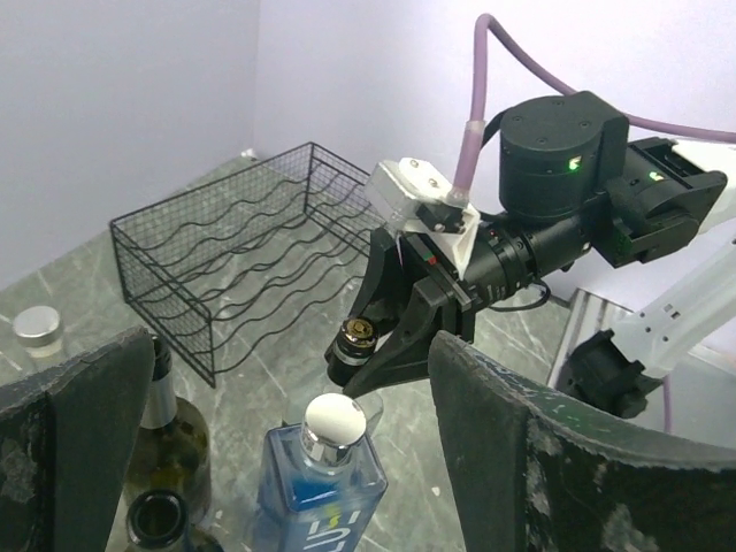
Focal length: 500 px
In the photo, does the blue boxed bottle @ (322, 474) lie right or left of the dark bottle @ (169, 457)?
Right
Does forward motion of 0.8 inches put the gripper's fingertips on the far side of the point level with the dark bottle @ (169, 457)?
Nope
